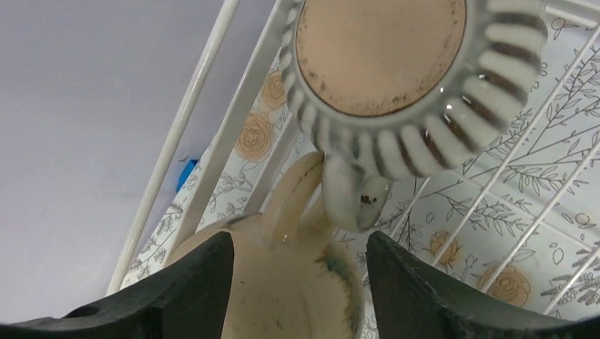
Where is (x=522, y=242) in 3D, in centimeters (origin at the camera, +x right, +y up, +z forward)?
(12.4, -4.1, 21.5)

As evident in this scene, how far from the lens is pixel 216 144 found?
18.7 cm

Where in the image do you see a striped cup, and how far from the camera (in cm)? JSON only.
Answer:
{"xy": [404, 61], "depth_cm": 12.8}

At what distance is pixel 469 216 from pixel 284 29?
0.500 feet

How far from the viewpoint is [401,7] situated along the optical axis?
0.129 metres

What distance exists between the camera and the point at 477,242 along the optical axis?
23.0 cm

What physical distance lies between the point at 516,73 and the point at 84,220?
310 mm

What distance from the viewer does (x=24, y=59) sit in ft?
0.652

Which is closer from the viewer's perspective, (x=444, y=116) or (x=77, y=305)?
(x=444, y=116)

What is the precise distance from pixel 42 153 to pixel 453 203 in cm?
25.3

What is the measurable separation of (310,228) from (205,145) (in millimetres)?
192

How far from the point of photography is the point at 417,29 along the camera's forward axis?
0.126 meters

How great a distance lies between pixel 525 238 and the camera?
0.704 feet

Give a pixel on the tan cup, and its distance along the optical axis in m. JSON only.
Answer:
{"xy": [294, 325], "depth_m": 0.150}

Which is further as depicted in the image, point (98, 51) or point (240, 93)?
point (98, 51)

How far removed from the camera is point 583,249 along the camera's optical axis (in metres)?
0.204

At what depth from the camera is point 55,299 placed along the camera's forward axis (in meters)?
0.353

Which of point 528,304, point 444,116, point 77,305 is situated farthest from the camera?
point 77,305

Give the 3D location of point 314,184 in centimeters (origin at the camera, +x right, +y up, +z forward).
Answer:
(0.6, -0.7, 17.0)
